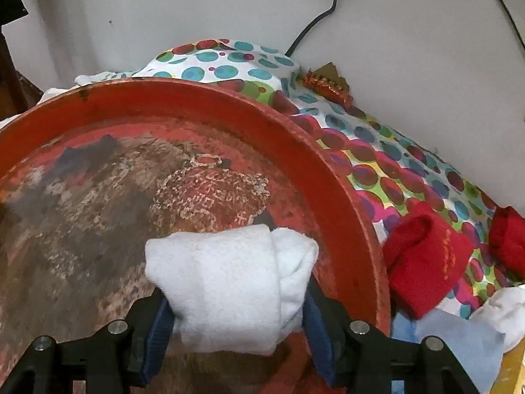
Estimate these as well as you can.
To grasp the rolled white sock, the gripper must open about 5.3 cm.
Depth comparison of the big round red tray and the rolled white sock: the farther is the big round red tray.
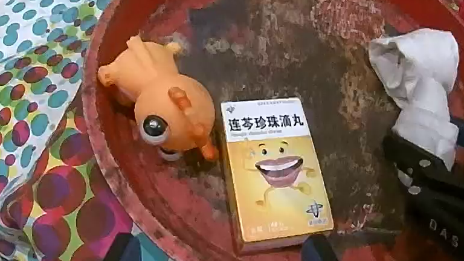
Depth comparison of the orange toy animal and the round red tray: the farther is the round red tray.
